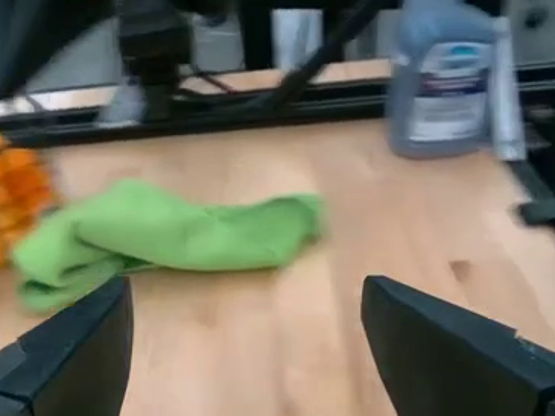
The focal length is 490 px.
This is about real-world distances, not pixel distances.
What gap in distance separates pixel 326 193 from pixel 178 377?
0.251 metres

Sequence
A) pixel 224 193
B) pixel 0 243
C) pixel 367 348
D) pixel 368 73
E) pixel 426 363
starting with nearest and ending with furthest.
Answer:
1. pixel 426 363
2. pixel 367 348
3. pixel 0 243
4. pixel 224 193
5. pixel 368 73

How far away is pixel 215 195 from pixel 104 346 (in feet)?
1.464

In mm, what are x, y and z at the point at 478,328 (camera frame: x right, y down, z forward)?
(31, 19, 83)

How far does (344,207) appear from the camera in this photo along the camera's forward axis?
19.68 inches

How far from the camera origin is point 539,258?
435mm

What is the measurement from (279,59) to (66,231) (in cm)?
76.7

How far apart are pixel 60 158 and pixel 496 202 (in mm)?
497

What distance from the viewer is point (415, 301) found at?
9.4cm

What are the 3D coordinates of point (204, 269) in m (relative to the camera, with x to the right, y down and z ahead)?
(-0.063, 0.053, 0.419)

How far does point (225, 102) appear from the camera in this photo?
648mm

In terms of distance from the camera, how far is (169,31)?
0.545 meters

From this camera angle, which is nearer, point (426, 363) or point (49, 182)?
point (426, 363)

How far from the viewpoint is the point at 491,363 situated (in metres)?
0.071

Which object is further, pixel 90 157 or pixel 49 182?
pixel 90 157

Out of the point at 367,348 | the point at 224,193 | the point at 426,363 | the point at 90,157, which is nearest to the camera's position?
the point at 426,363

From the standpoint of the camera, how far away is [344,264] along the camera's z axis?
436 mm

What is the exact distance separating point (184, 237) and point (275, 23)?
2.356 ft

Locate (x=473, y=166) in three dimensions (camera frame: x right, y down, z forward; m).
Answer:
(0.200, -0.043, 0.548)

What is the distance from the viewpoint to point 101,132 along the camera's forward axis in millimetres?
621

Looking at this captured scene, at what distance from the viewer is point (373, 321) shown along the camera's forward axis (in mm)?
104

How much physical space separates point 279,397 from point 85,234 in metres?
0.198

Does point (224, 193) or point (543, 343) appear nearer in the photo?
point (543, 343)
